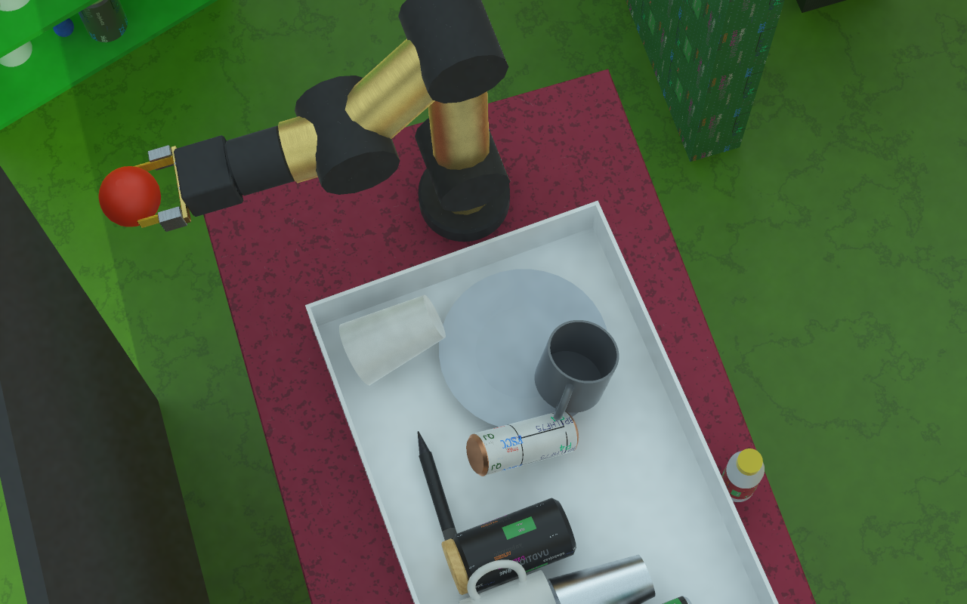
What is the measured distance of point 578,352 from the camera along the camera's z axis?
207.8cm

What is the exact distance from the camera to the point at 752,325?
116.64 inches

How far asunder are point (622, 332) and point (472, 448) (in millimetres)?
274

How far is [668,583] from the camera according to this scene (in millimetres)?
1997

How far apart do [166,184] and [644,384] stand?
4.327 ft

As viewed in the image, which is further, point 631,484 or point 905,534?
point 905,534

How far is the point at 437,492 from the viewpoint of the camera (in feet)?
6.64

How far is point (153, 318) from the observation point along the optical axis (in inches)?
117.39

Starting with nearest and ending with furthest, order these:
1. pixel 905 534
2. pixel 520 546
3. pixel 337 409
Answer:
pixel 520 546 < pixel 337 409 < pixel 905 534

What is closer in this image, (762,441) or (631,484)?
(631,484)

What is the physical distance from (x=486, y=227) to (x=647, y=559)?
18.87 inches

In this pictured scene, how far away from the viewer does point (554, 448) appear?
1996 mm

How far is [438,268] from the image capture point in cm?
209.5

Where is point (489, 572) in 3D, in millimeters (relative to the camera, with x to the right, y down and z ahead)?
(7, 323, 1941)

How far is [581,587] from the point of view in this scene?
1.92 m

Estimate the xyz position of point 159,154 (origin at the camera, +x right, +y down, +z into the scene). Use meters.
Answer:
(-0.372, -0.169, 1.865)

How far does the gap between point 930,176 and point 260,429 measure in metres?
1.33
